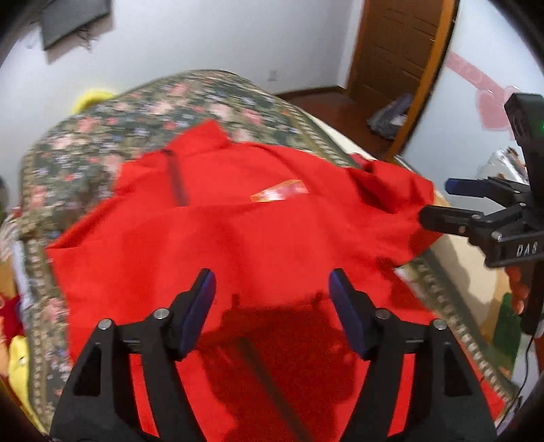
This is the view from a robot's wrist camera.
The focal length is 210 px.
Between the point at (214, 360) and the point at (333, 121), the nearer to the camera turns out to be the point at (214, 360).
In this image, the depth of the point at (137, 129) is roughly 13 in.
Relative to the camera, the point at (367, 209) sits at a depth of 11 in.
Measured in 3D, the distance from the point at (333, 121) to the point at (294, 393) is 63 in.
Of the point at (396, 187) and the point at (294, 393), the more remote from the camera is the point at (396, 187).
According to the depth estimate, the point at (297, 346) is 7 in from the camera.
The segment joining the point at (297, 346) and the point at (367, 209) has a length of 8 in.
